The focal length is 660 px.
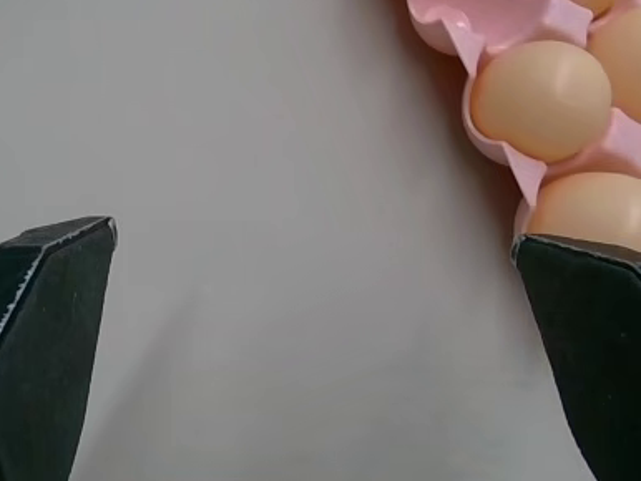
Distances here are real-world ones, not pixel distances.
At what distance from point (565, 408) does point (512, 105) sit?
0.131 metres

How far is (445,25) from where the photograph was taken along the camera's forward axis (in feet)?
0.690

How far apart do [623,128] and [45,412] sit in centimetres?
20.6

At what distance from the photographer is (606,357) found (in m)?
0.082

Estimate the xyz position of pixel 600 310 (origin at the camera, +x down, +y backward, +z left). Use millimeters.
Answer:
(9, -83, -34)

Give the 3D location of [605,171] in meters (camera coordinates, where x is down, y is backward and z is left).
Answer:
(-0.023, -0.219, -0.093)

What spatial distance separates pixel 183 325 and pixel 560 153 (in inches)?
5.00

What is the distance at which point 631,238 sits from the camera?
19.7 cm

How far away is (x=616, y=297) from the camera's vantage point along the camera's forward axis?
0.260ft

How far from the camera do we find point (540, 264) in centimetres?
9.9

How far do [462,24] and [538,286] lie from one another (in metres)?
0.159

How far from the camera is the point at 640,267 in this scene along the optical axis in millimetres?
77

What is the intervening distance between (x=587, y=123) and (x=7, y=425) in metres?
0.193

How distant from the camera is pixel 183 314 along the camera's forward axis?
18.0cm

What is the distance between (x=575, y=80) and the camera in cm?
20.4

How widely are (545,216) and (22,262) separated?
0.170m

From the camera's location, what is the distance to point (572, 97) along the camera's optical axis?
203 millimetres

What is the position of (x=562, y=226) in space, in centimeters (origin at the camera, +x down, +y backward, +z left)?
(-0.5, -20.3, -7.3)
